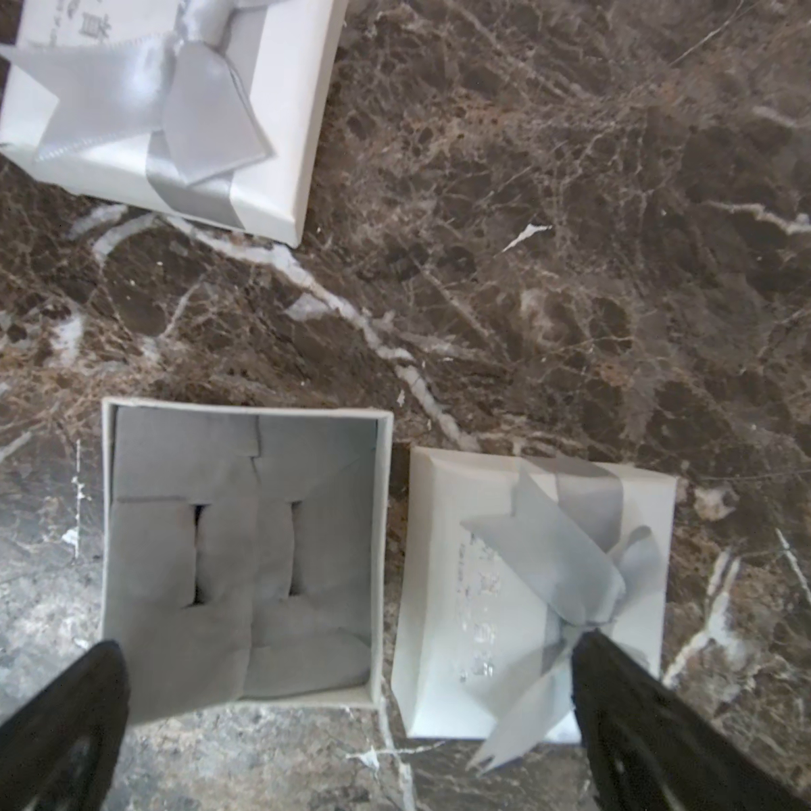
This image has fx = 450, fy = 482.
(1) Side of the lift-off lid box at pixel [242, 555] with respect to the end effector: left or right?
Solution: left
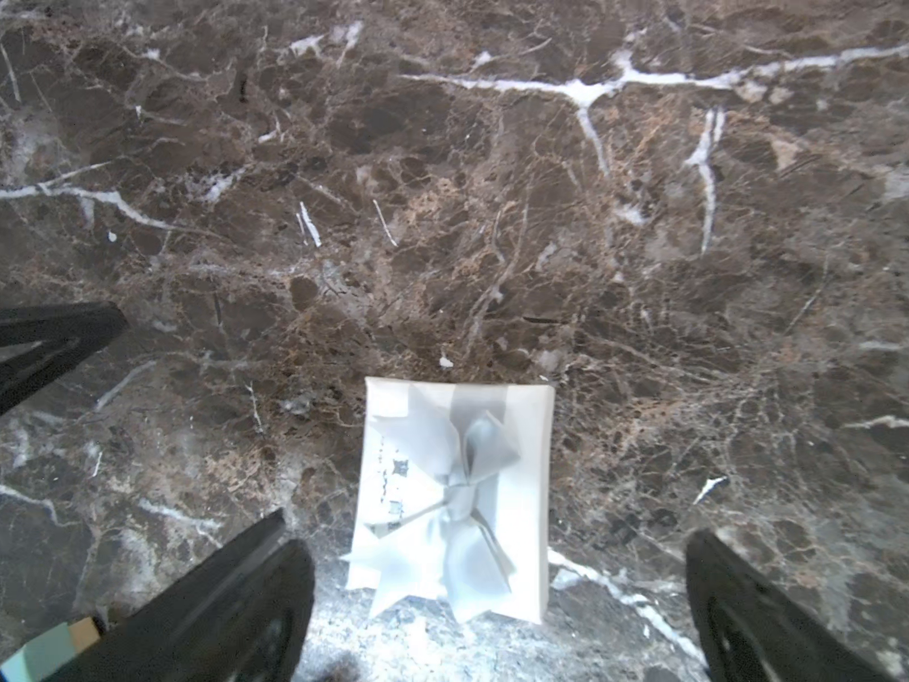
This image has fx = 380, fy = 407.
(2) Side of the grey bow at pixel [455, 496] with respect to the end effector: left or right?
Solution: left
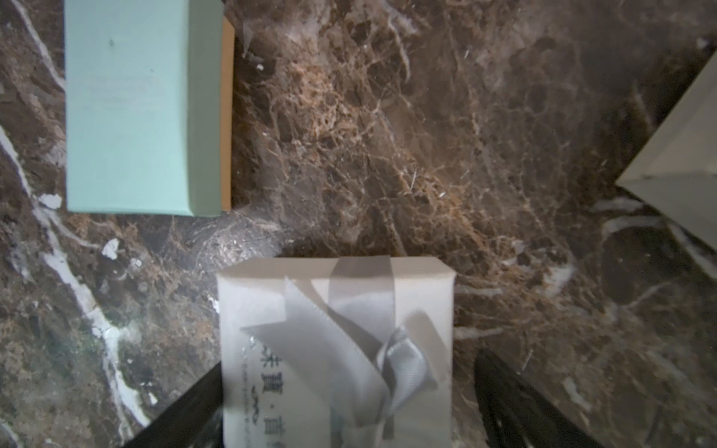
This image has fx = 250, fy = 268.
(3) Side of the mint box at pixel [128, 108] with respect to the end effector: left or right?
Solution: left
